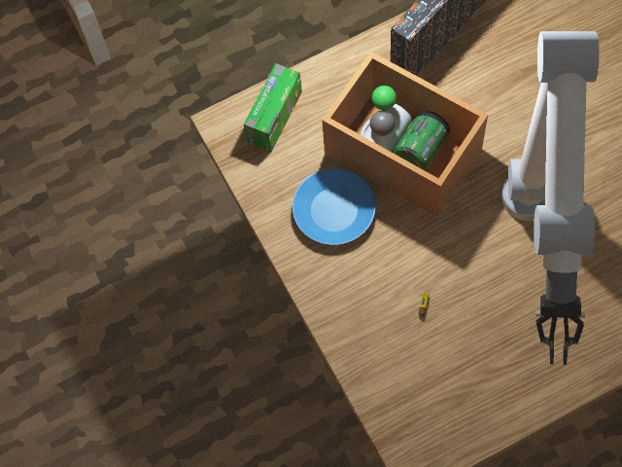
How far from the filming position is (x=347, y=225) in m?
3.037

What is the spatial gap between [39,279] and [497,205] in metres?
1.570

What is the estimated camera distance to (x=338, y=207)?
3.054 meters

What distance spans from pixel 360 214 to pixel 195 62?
4.595 feet

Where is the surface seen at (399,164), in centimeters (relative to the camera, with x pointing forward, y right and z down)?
(291.3, 19.1, -14.7)

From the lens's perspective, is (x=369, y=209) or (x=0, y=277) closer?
(x=369, y=209)

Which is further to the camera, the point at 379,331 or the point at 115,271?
the point at 115,271

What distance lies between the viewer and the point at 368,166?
3.023 meters

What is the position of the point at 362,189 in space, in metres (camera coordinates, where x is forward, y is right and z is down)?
(3.053, 0.117, -0.100)

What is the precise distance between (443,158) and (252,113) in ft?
1.468

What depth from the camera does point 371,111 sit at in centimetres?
314.3

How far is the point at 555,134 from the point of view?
2.417 m

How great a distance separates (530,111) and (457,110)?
0.238 m

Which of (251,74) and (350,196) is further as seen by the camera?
(251,74)

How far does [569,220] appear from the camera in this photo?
2.421 meters

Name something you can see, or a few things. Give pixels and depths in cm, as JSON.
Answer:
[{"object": "box", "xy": [273, 107], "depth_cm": 305.4}]

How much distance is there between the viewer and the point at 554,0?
3.238m

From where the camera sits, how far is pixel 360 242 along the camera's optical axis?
302.4 centimetres
